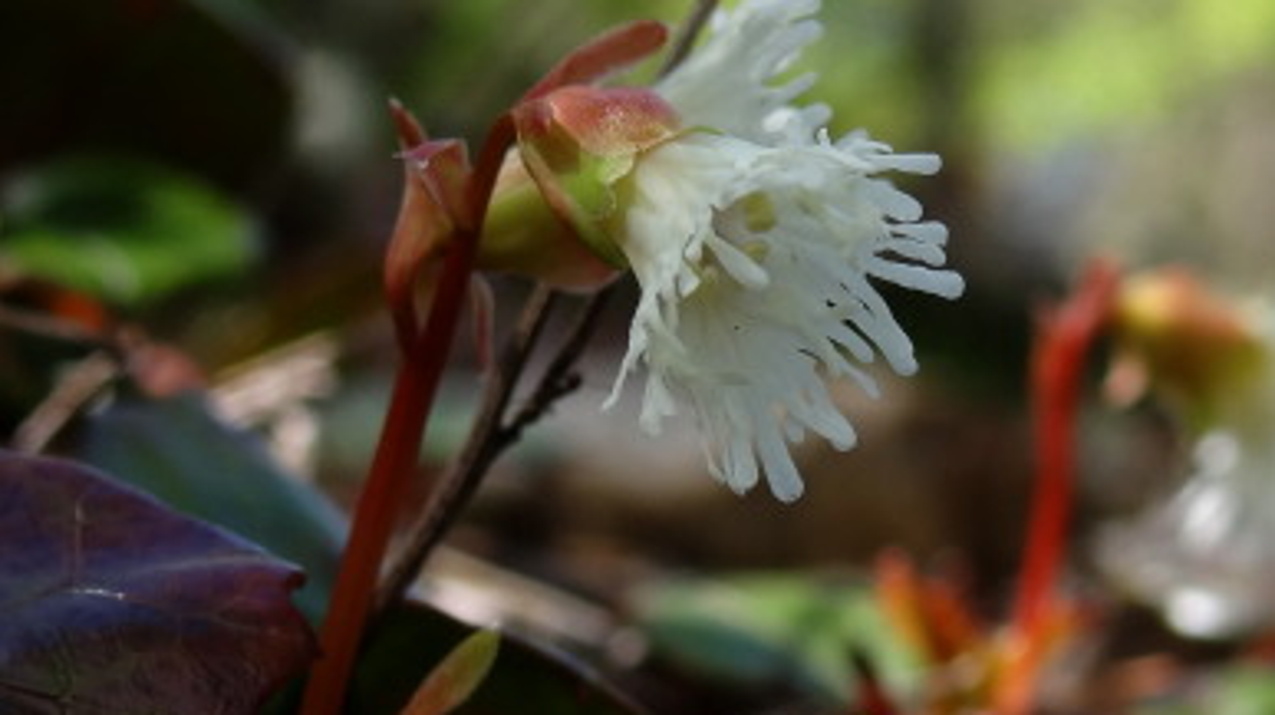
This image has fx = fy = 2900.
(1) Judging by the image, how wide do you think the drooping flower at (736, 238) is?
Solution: My estimate is 1.0 inches.
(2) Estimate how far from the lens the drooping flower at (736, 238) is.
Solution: 7.1 inches, roughly.
